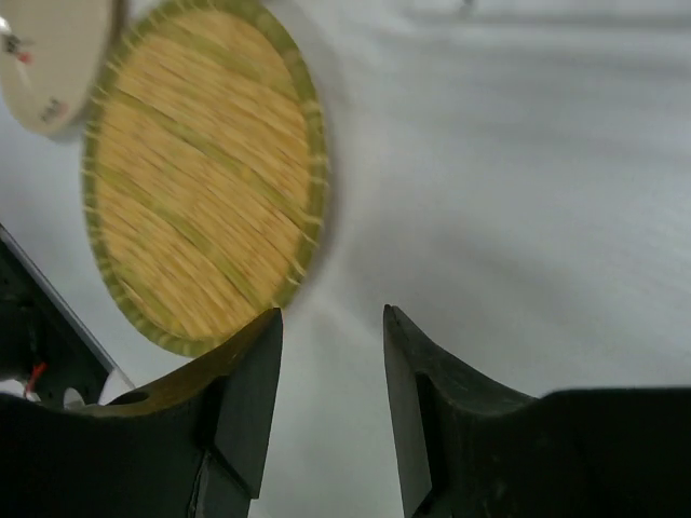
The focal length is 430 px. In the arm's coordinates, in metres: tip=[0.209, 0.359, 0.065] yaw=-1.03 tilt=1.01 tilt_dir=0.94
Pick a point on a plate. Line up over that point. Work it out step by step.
Plate: pixel (54, 42)
Where the gripper would land: (392, 307)
Offset right in the image ≈ -0.258 m
Offset up in the image ≈ 0.185 m
Image right, in the arm's axes = (cos(yaw), sin(yaw)) = (cos(-1.03), sin(-1.03)) = (0.515, -0.857)
Image up, in the arm's axes = (-sin(yaw), cos(yaw)) = (0.857, 0.515)
Move = offset right × image right + offset up × image up = -0.258 × (0.515, -0.857) + 0.185 × (0.857, 0.515) = (0.026, 0.316) m
Goal = tip + move = (0.209, 0.359) + (0.026, 0.316) = (0.235, 0.675) m
Length of the move = √(0.026² + 0.316²) = 0.317 m
Lined up already (within 0.02 m)? 0.317 ≥ 0.02, so no
